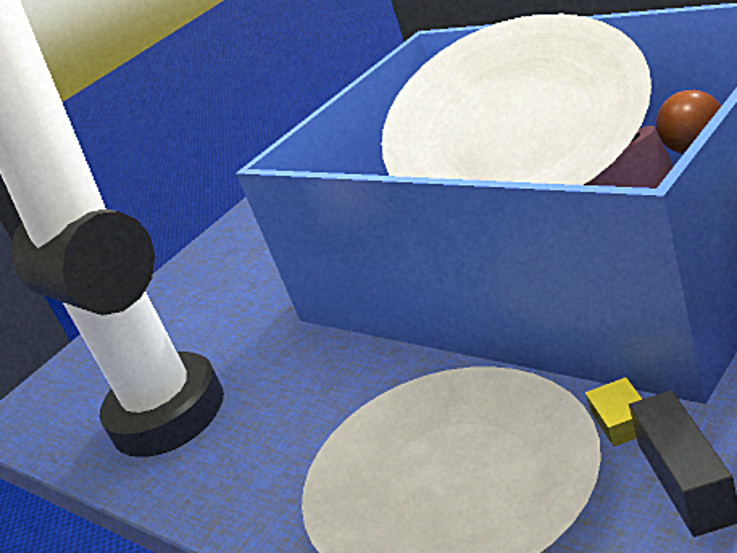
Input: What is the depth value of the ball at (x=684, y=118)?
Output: ~29.6 in
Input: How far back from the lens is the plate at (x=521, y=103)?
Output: ~32.5 in
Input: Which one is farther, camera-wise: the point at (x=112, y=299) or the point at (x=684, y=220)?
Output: the point at (x=112, y=299)
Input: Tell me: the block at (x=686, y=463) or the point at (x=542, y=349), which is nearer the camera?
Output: the block at (x=686, y=463)
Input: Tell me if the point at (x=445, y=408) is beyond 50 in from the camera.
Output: no
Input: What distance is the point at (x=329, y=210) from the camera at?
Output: ~31.5 in
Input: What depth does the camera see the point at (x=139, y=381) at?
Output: ~31.8 in
